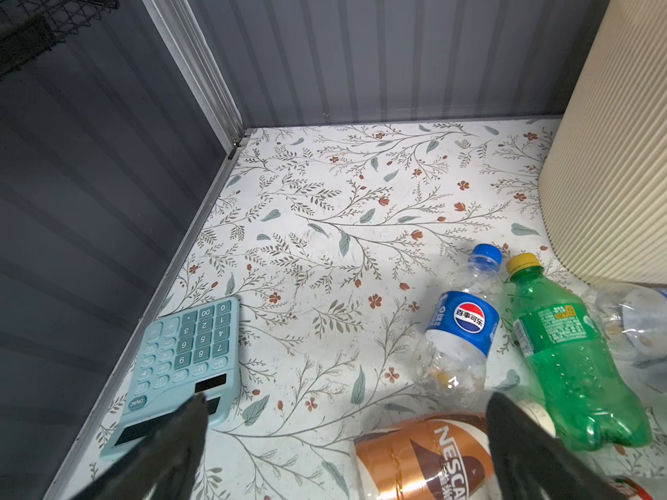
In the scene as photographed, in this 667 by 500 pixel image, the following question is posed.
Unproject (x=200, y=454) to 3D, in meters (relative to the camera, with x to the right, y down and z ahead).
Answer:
(-0.043, 0.062, 0.093)

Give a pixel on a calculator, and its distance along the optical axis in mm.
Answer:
(186, 355), 318 mm

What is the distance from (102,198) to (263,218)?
0.667 feet

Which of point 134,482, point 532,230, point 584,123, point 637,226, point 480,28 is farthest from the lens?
point 480,28

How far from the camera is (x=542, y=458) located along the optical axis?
6.7 cm

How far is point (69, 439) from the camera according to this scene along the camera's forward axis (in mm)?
357

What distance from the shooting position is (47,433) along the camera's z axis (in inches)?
13.19

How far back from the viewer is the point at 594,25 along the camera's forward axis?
37.2 cm

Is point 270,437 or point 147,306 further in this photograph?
point 147,306

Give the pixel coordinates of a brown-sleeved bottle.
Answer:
(421,459)

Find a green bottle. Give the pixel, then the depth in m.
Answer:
(567,360), 0.217 m

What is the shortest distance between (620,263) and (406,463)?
262mm

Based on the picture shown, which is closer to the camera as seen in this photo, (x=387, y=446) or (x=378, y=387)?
(x=387, y=446)

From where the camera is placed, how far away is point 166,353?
0.325 metres

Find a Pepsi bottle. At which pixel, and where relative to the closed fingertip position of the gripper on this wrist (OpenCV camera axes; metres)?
(460, 328), offset (0.108, 0.014, 0.148)

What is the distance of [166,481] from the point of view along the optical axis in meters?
0.079

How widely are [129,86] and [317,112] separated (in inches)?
11.85

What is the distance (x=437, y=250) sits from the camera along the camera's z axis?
1.164 ft

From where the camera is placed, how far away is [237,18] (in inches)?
17.96

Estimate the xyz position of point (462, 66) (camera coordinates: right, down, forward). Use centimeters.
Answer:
(21.0, -27.8, 44.6)

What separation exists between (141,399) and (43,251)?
0.188 metres
